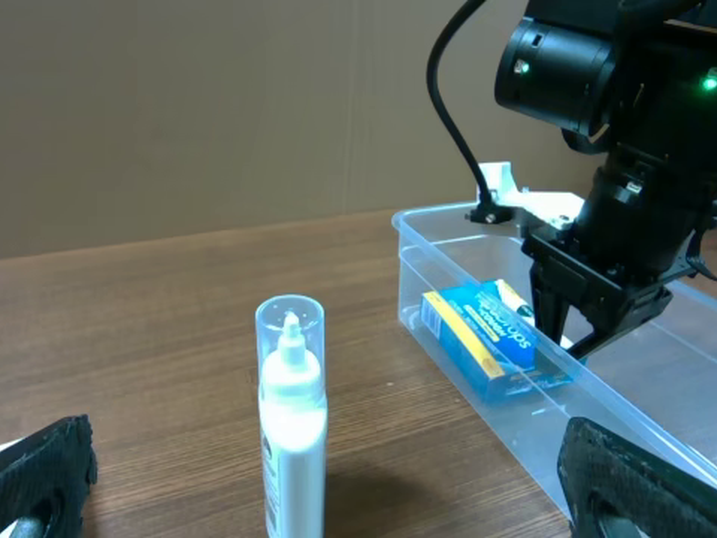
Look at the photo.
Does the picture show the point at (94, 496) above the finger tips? nope
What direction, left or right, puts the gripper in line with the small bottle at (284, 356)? left
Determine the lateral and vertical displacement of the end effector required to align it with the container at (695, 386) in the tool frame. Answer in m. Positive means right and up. 0.27, -0.16
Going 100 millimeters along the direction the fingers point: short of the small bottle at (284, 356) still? nope
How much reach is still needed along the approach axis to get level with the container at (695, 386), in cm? 22
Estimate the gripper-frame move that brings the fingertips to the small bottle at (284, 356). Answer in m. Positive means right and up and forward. -0.02, -0.04, 0.09
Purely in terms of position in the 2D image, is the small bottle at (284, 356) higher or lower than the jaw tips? higher
